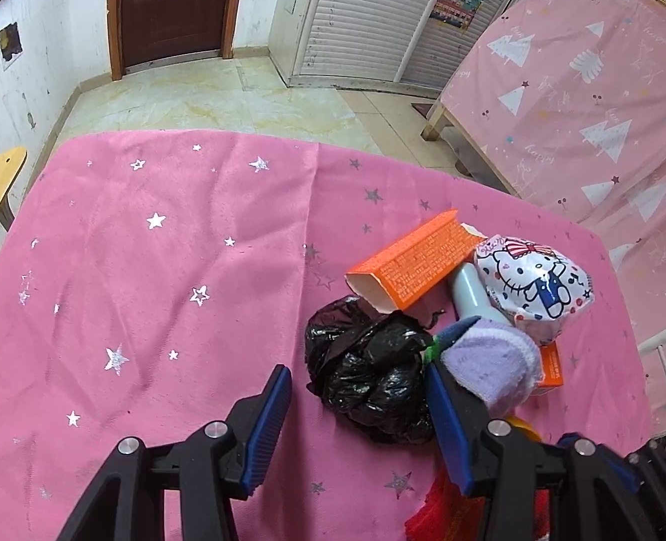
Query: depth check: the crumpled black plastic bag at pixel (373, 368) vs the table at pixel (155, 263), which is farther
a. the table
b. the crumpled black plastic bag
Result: a.
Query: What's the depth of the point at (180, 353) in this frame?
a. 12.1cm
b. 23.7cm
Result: a.
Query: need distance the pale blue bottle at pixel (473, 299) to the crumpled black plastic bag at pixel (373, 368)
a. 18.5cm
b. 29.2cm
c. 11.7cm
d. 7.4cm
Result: d.
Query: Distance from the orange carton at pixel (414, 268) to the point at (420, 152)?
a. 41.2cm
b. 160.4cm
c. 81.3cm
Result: b.
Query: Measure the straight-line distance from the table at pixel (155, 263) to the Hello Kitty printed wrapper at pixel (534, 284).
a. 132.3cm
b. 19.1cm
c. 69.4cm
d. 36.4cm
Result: b.
